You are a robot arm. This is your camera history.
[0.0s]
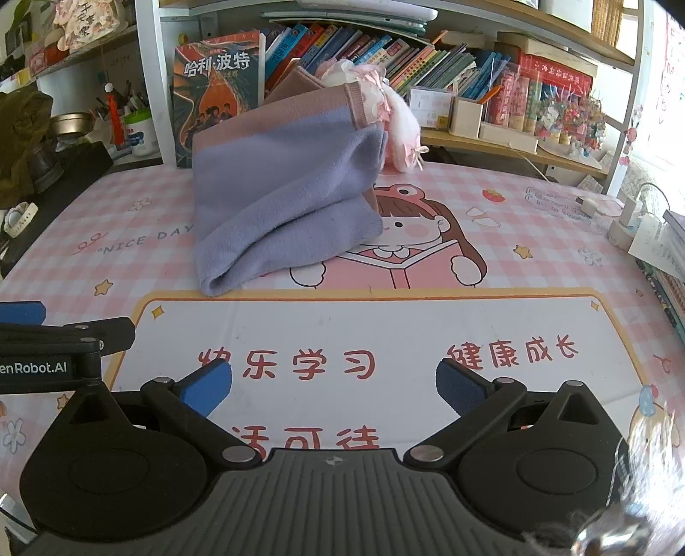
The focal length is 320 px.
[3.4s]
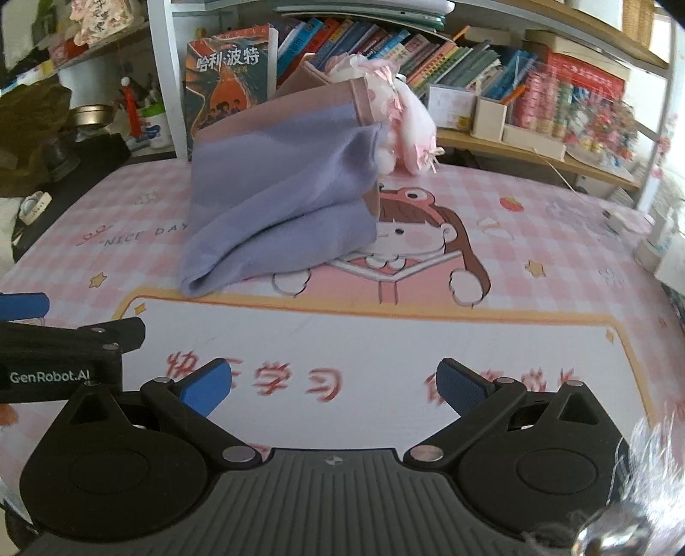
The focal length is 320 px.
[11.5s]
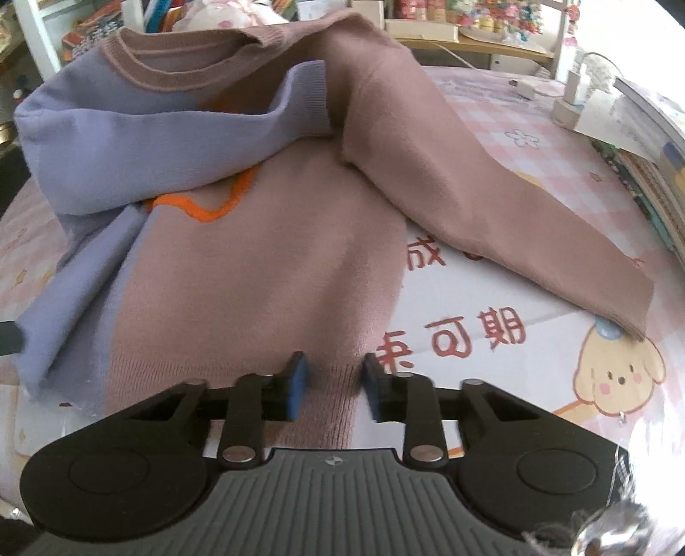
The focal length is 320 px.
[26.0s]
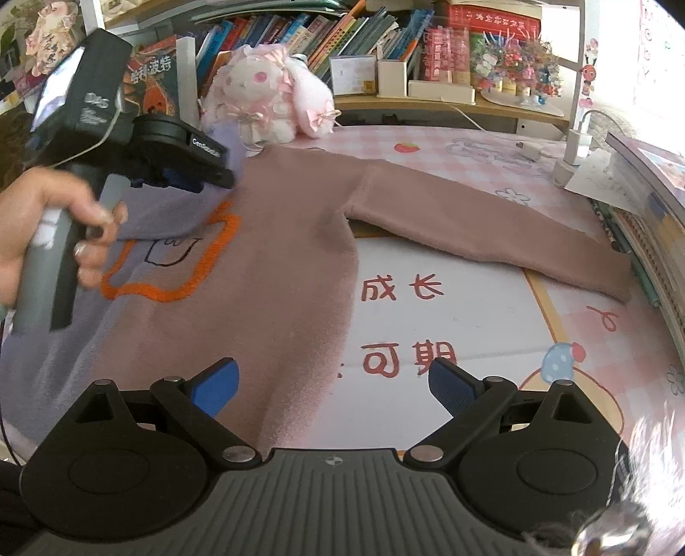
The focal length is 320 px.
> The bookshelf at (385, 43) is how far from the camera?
46.2 centimetres.
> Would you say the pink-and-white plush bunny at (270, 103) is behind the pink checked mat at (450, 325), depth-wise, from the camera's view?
Yes.
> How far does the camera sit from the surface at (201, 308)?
23.1 centimetres.
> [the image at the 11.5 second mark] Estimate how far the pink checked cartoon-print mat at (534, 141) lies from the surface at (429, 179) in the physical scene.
19.7 centimetres.
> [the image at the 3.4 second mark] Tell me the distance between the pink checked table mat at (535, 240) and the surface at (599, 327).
13.7 centimetres.
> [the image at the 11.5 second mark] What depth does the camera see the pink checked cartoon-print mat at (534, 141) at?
27.7 centimetres.
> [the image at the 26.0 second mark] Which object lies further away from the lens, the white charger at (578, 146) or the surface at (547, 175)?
The surface at (547, 175).
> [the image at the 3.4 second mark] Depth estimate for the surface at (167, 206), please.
39.9 centimetres.
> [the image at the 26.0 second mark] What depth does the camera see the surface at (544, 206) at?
30.6 centimetres.
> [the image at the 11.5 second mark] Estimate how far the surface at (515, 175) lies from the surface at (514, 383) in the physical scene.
17.8 centimetres.
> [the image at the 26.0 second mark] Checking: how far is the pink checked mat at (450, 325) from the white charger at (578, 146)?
33.2 centimetres.
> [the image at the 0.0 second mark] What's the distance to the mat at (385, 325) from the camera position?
25.8 centimetres.
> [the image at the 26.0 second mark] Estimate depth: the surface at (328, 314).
21.3 centimetres.
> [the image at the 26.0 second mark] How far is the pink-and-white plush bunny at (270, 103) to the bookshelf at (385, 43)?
26.2 centimetres.
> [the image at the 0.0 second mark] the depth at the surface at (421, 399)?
21.0 centimetres.
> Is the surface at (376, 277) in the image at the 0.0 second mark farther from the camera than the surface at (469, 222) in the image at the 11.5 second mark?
Yes.
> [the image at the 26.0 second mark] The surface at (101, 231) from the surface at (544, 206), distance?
42.6 centimetres.
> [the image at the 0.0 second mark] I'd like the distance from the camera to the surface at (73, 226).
38.9 centimetres.
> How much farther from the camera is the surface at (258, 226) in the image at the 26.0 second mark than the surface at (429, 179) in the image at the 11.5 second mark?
9.8 centimetres.
